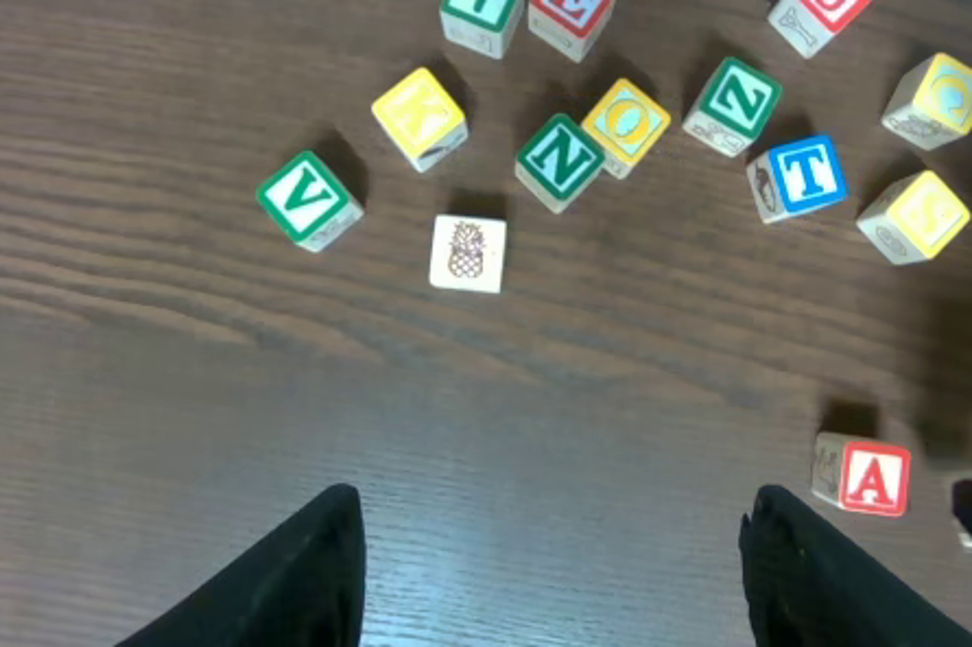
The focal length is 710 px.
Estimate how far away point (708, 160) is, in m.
0.344
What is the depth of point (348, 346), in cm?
32.7
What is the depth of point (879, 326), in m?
0.342
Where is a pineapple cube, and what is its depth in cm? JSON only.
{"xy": [468, 252], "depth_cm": 30.3}
